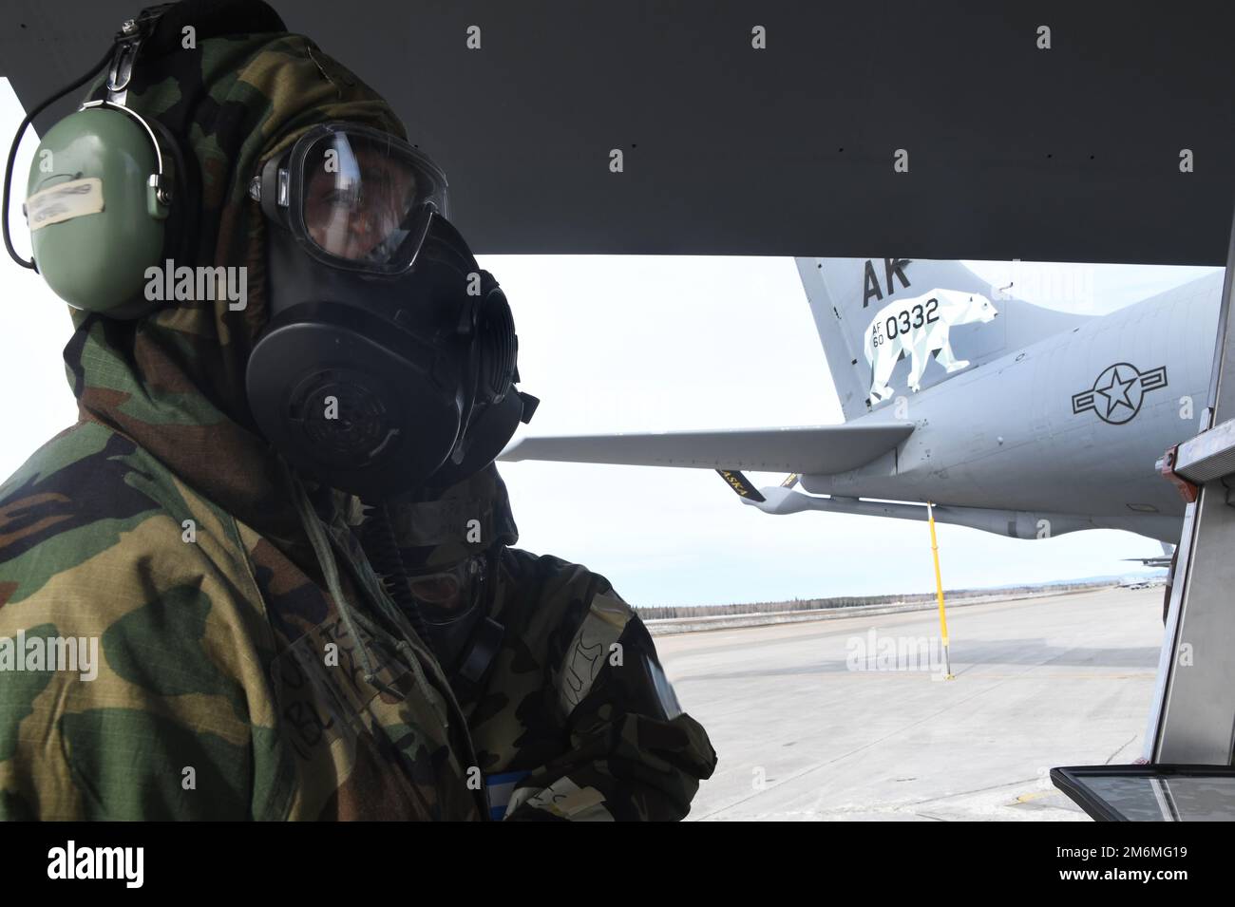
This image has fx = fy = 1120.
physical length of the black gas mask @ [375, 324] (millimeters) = 249
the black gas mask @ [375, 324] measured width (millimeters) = 173
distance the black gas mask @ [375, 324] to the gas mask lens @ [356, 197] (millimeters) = 90
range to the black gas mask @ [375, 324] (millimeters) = 738
